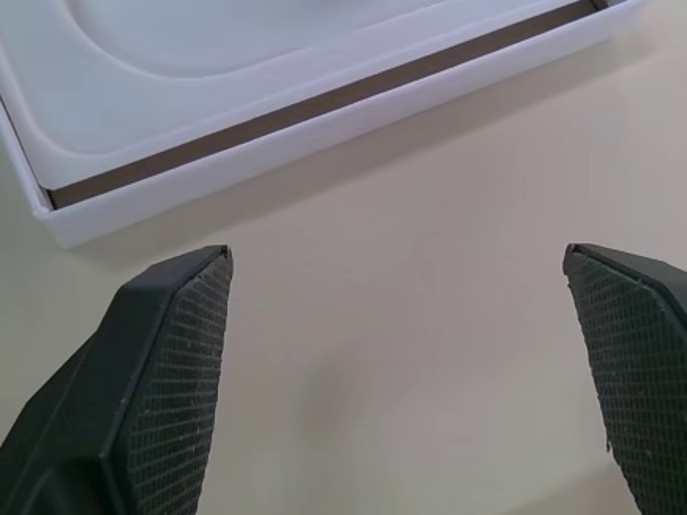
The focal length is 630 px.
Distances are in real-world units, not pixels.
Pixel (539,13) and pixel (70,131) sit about 135 mm from each other.
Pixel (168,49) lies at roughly 163 mm from the camera.
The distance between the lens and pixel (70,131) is 144 mm.
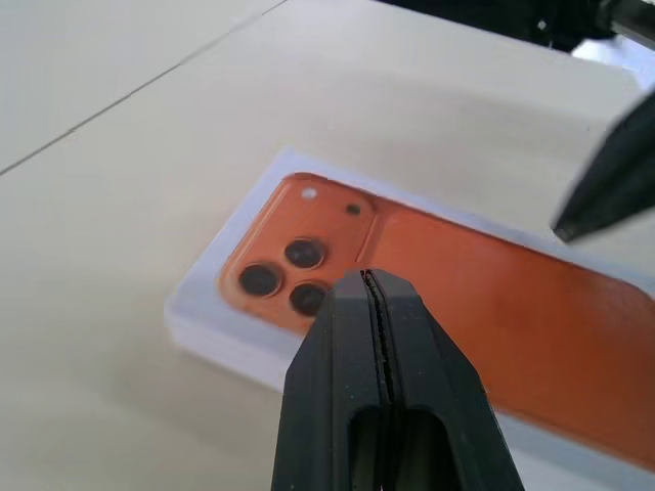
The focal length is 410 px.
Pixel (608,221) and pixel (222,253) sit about 128 mm from each other.
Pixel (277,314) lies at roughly 125 mm from the camera.
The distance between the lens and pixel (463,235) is 155 mm.
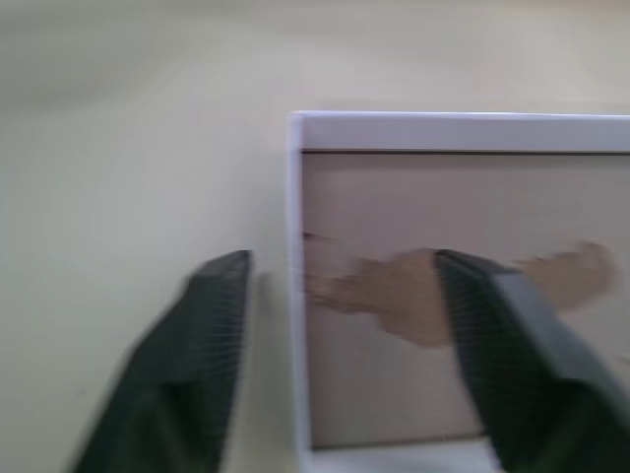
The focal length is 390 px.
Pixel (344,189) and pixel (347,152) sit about 13 mm from each other.
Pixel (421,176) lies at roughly 128 mm from the camera.
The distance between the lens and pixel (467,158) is 131 mm.
